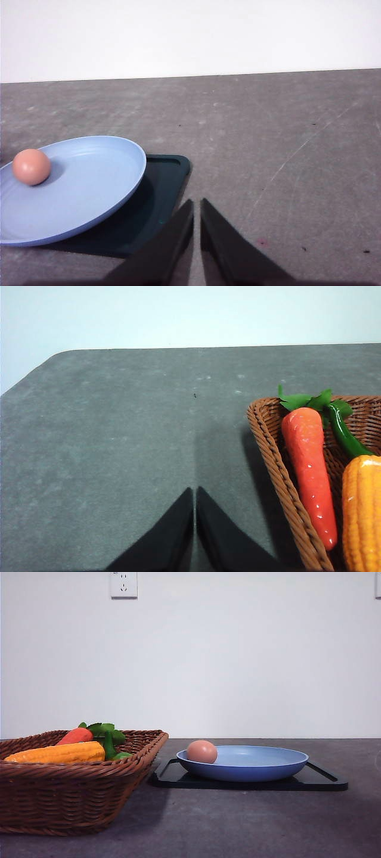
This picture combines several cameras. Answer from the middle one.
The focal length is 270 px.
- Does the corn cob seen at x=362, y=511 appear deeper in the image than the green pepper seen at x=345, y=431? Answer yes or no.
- No.
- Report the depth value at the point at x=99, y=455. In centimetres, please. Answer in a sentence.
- From the lens, the point at x=99, y=455 is about 33.9 centimetres away.
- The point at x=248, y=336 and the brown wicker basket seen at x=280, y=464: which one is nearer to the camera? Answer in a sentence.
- Of the point at x=248, y=336 and the brown wicker basket seen at x=280, y=464, the one in front from the camera's view is the brown wicker basket seen at x=280, y=464.
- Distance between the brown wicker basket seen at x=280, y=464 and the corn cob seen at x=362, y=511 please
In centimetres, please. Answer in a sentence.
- The Euclidean distance from the brown wicker basket seen at x=280, y=464 to the corn cob seen at x=362, y=511 measures 6.5 centimetres.
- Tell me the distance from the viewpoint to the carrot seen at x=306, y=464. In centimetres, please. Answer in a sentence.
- The carrot seen at x=306, y=464 appears at a camera distance of 25.1 centimetres.
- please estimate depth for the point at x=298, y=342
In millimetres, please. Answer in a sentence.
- From where the picture was taken, the point at x=298, y=342 is about 730 millimetres away.
